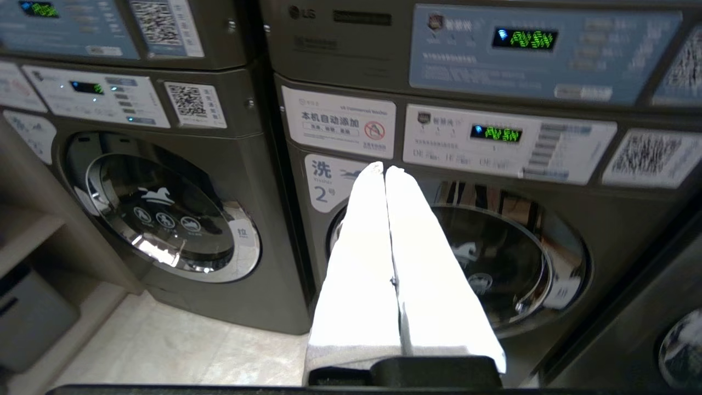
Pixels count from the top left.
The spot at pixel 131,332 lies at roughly 1.329 meters from the camera.
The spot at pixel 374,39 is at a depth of 0.474 meters.
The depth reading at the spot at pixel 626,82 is 0.432 meters.
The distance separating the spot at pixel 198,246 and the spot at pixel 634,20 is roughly 1.031 meters.
